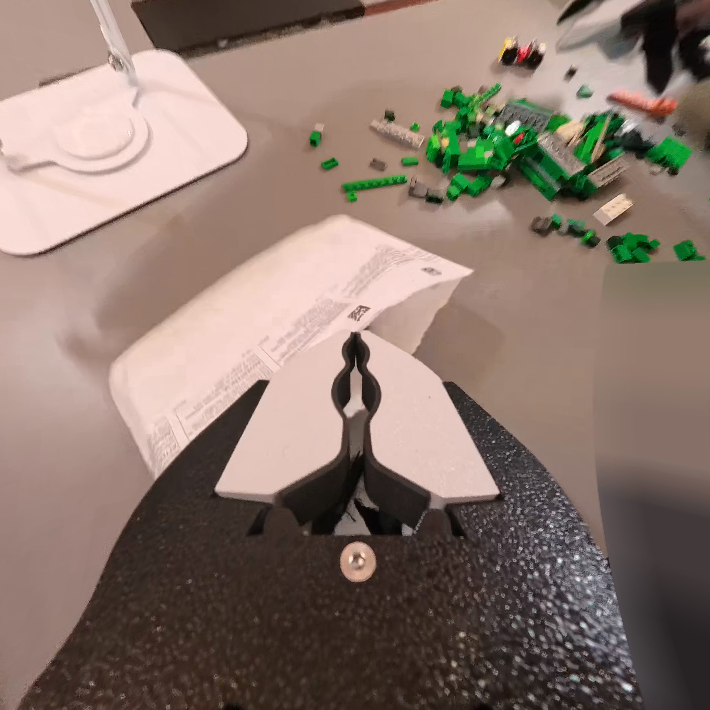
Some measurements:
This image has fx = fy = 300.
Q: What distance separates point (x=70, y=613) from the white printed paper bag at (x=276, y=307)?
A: 220 millimetres
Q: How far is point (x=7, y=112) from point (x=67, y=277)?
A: 184 millimetres
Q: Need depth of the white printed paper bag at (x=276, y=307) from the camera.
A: 216 millimetres
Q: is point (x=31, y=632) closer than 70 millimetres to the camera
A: no
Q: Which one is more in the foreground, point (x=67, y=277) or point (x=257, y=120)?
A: point (x=67, y=277)
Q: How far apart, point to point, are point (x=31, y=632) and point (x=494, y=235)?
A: 433 millimetres
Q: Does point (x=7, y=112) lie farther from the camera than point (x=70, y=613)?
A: yes
